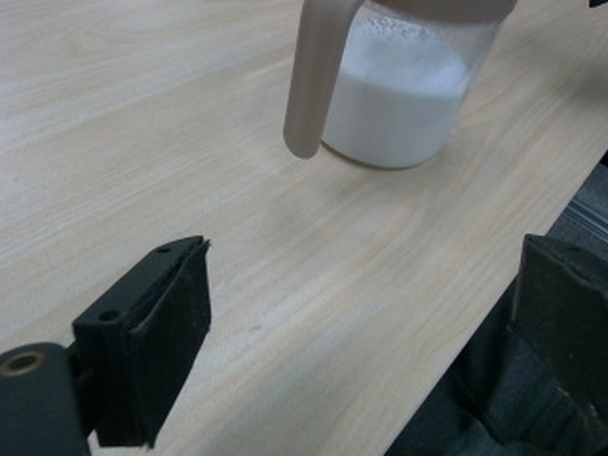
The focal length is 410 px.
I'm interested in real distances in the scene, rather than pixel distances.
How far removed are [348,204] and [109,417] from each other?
13.9cm

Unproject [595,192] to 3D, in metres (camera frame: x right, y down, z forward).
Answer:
(0.753, -0.091, 1.011)

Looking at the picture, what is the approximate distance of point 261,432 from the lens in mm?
129

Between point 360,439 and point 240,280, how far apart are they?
0.231 feet

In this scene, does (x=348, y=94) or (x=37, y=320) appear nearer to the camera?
(x=37, y=320)

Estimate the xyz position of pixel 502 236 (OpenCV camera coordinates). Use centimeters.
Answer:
(9.5, 0.4, 19.1)

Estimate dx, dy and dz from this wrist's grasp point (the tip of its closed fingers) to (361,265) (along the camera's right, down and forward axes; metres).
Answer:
(0.007, 0.008, 0.059)

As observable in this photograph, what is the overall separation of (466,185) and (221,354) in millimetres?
146

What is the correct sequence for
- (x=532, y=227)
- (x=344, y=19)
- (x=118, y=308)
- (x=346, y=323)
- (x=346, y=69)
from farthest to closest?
1. (x=532, y=227)
2. (x=346, y=69)
3. (x=346, y=323)
4. (x=344, y=19)
5. (x=118, y=308)

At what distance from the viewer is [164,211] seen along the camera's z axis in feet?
0.578

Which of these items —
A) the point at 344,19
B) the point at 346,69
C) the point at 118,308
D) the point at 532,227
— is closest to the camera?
the point at 118,308

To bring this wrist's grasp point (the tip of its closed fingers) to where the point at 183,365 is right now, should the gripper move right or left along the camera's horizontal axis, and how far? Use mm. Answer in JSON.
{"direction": "left", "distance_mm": 42}

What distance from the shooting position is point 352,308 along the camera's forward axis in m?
0.159

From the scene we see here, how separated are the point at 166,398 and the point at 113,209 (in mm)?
115

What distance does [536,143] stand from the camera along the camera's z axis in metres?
0.241

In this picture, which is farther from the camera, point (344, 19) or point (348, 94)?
point (348, 94)

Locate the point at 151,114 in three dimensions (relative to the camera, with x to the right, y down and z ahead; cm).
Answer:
(-7.6, -5.7, 21.1)

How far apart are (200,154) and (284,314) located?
3.56 inches

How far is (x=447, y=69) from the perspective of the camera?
16.6 cm

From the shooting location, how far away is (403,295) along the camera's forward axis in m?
0.165

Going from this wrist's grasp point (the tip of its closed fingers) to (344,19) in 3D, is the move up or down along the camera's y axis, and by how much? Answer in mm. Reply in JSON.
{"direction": "up", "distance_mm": 73}

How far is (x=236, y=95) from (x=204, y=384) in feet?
0.509

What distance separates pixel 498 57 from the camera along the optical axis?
29.9 centimetres

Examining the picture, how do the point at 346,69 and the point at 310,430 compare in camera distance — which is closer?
the point at 310,430

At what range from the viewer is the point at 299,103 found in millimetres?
155

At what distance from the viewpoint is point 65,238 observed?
0.163 m

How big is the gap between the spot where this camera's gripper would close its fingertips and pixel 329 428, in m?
0.060
